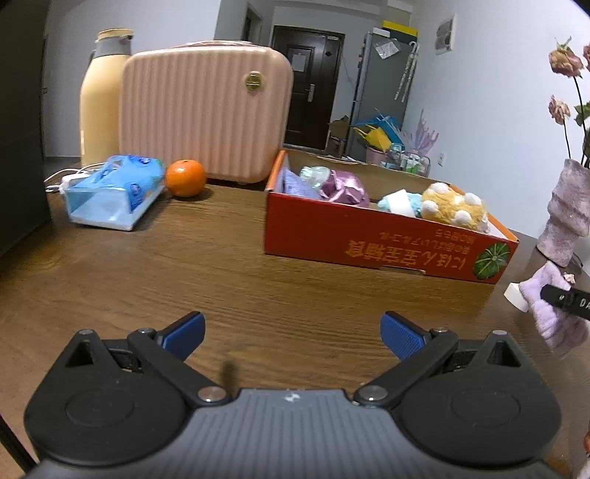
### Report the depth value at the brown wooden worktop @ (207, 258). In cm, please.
26.7 cm

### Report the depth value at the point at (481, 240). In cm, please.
26.6 cm

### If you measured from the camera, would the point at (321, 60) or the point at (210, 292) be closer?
the point at (210, 292)

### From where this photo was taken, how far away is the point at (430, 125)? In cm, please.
181.6 cm

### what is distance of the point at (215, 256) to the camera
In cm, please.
27.1 cm

